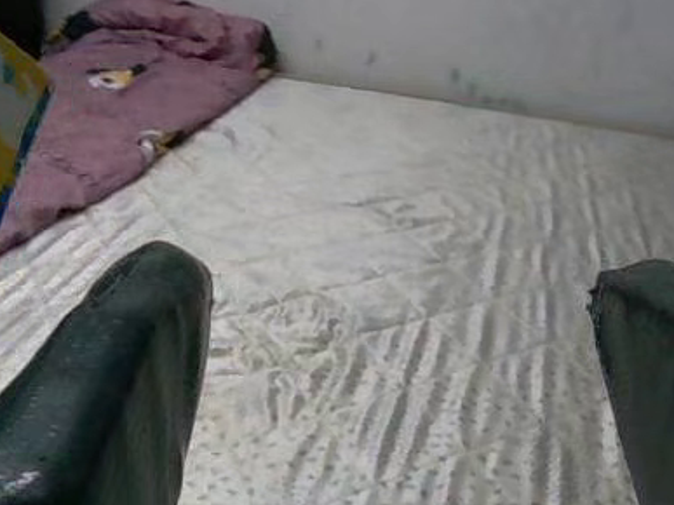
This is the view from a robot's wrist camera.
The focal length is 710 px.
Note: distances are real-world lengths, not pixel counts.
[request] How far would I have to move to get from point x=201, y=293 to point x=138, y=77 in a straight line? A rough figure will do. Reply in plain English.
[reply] In the real scene, point x=201, y=293 and point x=138, y=77 are separated by 141 cm, point to point.
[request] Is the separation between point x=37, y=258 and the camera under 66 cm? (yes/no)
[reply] no
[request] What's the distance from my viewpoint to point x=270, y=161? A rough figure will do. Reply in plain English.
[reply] The distance between the lens and point x=270, y=161 is 118 cm.
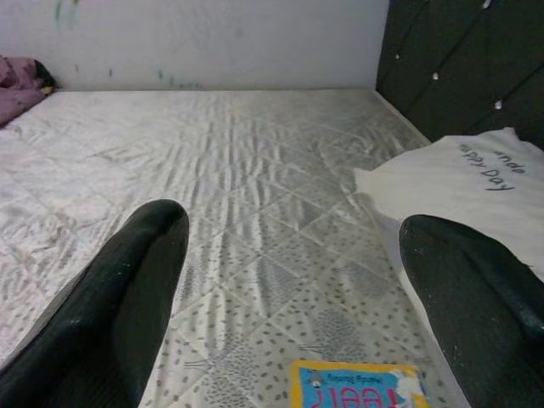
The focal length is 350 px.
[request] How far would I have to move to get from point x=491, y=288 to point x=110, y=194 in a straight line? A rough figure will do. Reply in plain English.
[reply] In the real scene, point x=491, y=288 and point x=110, y=194 are separated by 80 cm, point to point.
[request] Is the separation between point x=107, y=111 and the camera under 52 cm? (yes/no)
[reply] no
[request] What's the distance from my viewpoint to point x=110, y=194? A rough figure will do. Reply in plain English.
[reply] The distance between the lens and point x=110, y=194 is 76 cm.
